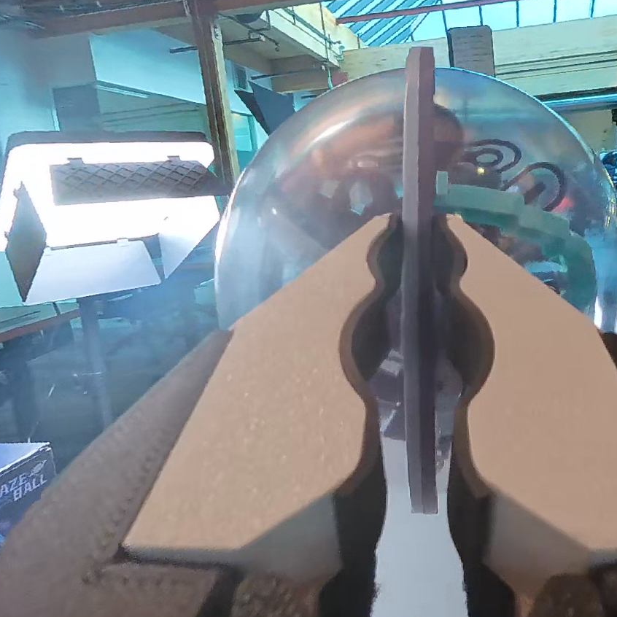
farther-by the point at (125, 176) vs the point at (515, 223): 0.522 m.
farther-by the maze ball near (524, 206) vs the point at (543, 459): 0.080 m.
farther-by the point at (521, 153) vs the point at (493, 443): 0.079 m.
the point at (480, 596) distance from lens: 0.246 m.
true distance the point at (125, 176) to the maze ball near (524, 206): 0.585 m.
